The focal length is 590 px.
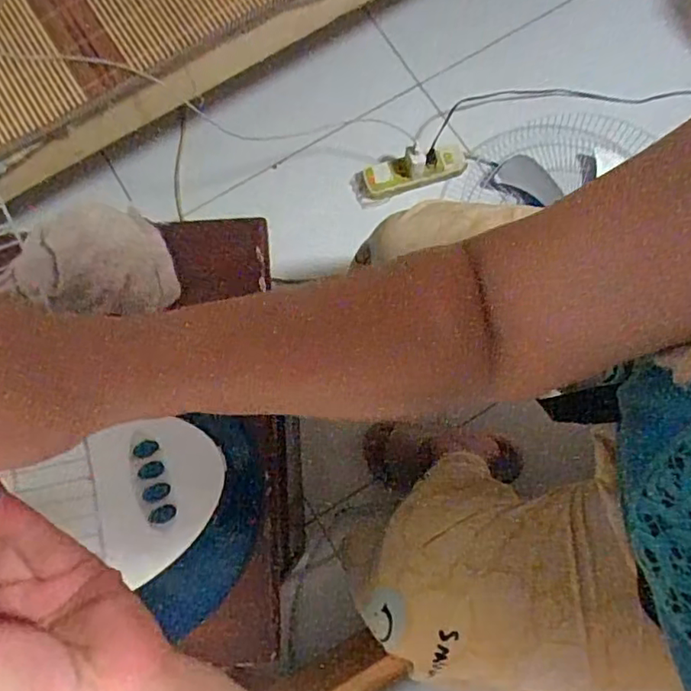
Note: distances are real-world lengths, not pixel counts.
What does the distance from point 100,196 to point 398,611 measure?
0.87 meters

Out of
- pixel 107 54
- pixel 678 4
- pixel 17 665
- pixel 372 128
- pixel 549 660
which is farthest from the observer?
pixel 678 4

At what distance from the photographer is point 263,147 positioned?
1.03 m

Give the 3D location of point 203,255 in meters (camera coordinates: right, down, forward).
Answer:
(-0.132, -0.084, 0.546)

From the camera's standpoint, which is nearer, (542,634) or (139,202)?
(542,634)

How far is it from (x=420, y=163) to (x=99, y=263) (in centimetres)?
64.2

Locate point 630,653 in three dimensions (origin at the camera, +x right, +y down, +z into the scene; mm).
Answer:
(224, 241, 463)

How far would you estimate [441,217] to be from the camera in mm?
540

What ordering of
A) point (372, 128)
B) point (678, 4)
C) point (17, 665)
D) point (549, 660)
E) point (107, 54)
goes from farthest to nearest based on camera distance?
point (678, 4), point (372, 128), point (107, 54), point (549, 660), point (17, 665)

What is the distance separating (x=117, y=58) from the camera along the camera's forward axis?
720 mm

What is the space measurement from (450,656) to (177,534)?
247 mm

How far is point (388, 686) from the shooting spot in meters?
0.59

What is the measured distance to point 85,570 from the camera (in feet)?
0.78

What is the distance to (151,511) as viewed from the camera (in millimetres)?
454

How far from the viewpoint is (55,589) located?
0.23 metres

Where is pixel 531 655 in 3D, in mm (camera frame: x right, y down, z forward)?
(151, 251, 480)

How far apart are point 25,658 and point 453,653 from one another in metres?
0.39

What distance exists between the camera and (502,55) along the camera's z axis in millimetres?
1170

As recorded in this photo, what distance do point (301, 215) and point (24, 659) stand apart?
36.80 inches

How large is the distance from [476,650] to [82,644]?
1.224ft

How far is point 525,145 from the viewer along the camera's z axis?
1054 mm

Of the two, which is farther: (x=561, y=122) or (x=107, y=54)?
(x=561, y=122)

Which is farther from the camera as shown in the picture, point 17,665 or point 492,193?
point 492,193
